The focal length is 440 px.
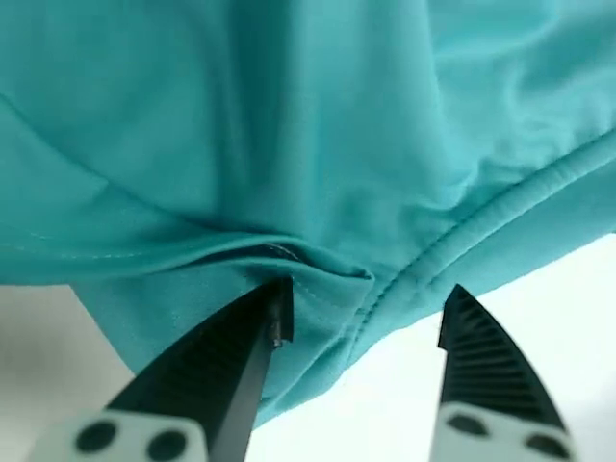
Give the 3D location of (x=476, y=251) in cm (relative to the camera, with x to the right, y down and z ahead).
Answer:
(5.4, 0.8, 13.6)

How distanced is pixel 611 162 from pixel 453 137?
5.0cm

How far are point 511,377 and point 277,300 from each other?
0.197ft

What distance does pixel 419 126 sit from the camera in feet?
0.395

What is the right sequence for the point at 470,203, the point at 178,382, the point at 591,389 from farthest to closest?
the point at 591,389 > the point at 470,203 > the point at 178,382

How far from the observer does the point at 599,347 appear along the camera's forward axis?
158 mm

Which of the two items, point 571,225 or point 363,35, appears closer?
point 363,35

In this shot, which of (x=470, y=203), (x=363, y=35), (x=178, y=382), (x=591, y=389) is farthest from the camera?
(x=591, y=389)

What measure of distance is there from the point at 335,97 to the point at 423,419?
11.7 cm

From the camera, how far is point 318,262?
5.20 inches

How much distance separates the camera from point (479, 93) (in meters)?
0.125

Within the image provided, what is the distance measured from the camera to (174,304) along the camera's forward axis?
0.439ft

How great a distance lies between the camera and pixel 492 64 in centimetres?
12.3

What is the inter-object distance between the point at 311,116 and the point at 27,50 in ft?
0.238

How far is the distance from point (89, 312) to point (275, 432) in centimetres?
7.5

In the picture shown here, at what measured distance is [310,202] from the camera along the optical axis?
126 millimetres

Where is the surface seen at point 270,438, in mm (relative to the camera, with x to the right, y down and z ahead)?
(-11, 76, 155)

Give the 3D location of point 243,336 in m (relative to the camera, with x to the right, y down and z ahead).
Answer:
(-0.014, 0.027, 0.106)

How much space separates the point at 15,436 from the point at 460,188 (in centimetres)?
16.7

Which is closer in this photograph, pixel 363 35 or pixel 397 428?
pixel 363 35

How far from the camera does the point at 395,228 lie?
132mm

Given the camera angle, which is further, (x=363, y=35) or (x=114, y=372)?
(x=114, y=372)

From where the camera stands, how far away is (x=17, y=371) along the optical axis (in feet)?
0.468
